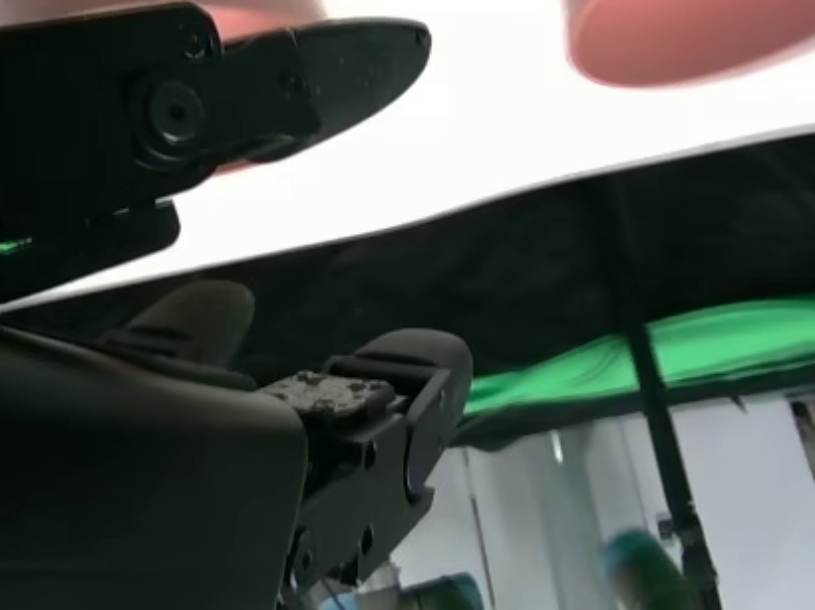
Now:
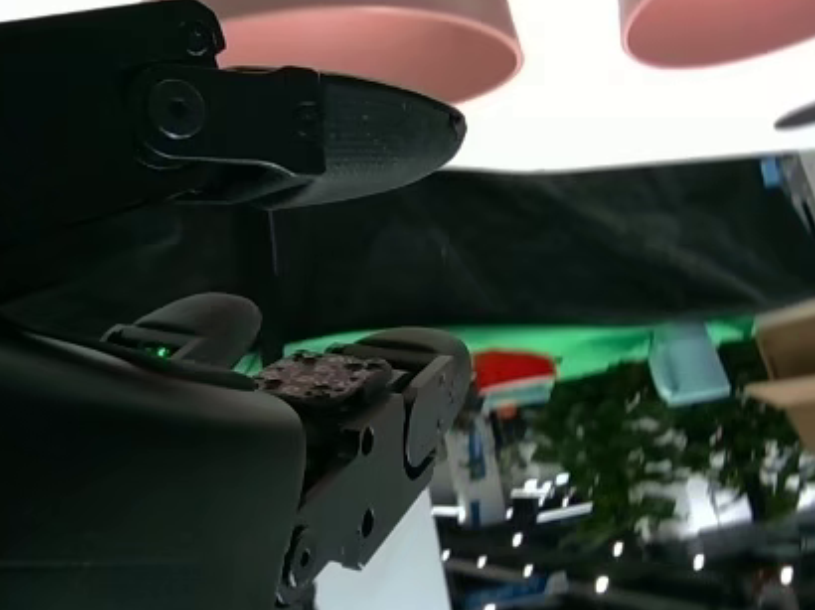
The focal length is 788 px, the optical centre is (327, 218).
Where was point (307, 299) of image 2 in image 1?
[668, 280]
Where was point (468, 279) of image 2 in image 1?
out of view
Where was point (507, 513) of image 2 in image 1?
out of view
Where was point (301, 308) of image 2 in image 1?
[662, 291]
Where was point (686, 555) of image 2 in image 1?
out of view
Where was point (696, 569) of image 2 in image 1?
out of view
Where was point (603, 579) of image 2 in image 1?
out of view
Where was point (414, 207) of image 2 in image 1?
[780, 172]
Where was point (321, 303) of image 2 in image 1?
[684, 283]
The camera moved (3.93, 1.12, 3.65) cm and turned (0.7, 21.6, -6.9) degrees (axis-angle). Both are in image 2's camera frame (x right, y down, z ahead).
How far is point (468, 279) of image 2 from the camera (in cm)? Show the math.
In image 1: out of view, so can't triangulate
Depth ≈ 79.1 cm
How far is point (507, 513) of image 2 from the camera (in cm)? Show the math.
In image 1: out of view, so can't triangulate
Depth ≈ 427.2 cm
